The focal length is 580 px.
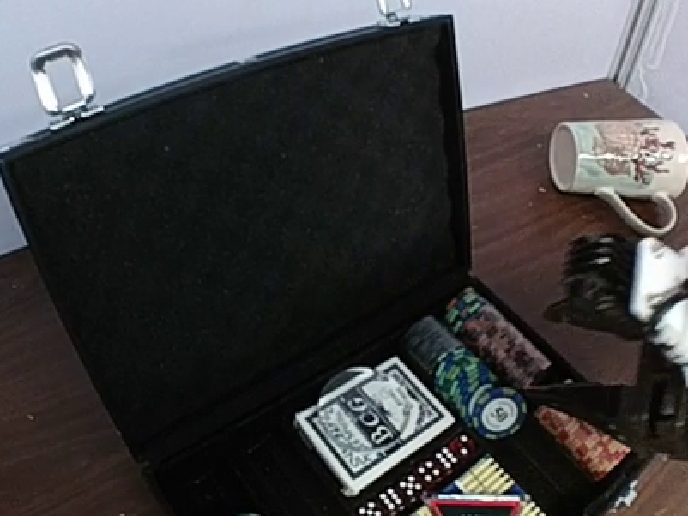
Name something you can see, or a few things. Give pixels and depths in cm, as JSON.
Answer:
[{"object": "white printed mug", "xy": [620, 158], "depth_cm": 54.7}]

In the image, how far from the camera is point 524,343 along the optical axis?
40.4cm

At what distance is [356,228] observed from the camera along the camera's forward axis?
39.0 cm

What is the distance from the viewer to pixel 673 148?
0.545 metres

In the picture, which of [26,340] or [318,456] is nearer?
[318,456]

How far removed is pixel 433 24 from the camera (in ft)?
1.193

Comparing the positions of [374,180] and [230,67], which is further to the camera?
[374,180]

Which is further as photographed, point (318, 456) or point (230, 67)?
point (318, 456)

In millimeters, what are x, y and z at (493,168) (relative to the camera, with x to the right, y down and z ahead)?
(165, -99, 621)

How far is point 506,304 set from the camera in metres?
0.487

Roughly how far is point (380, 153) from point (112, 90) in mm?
250

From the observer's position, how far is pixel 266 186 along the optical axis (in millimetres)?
336

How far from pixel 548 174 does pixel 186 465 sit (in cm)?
49.3

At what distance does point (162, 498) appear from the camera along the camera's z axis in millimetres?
319

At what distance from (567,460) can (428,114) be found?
26.4 centimetres

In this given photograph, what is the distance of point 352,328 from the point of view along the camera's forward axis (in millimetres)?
409

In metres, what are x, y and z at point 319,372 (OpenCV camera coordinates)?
(-0.016, 0.078, 0.386)

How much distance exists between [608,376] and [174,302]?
1.142ft
